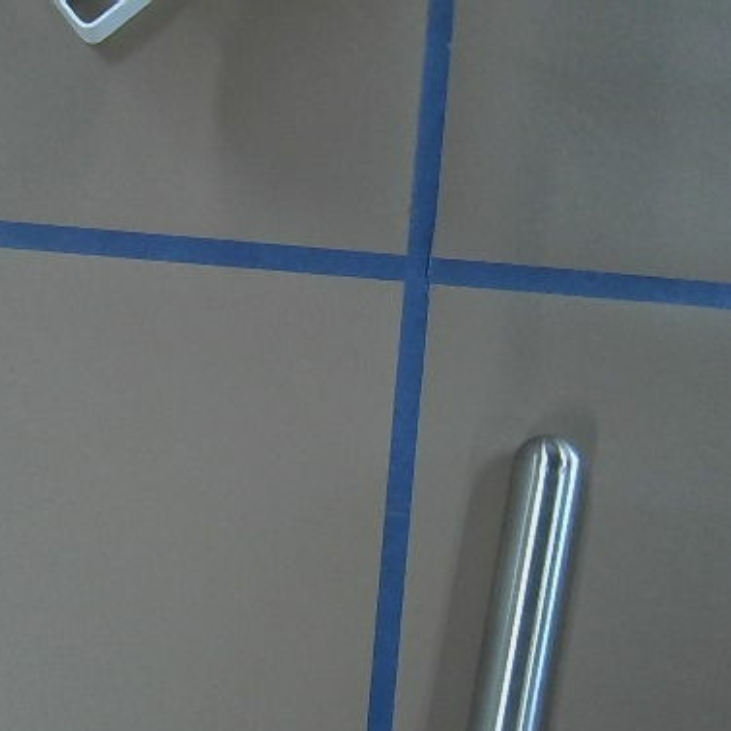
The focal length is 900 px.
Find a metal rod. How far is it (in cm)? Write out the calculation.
Pixel: (513, 648)
Opposite edges: (479, 680), (547, 693)
Apparent size = √((547 − 479)² + (693 − 680)²) = 69 px
Real size ≈ 2.5 cm
Distance from the camera = focal length × real size / apparent size = 900 × 2.5 / 69 = 32.6 cm
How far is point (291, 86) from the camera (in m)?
0.334
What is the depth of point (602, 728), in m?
0.349
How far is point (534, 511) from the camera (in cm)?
33.7
